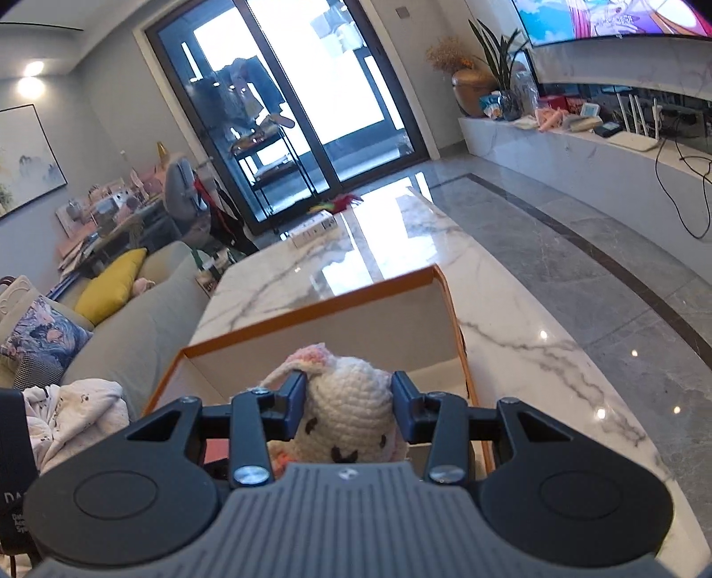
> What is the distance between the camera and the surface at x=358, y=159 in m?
2.81 m.
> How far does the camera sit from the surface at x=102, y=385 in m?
0.72 m.
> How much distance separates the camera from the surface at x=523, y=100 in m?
1.49 m.
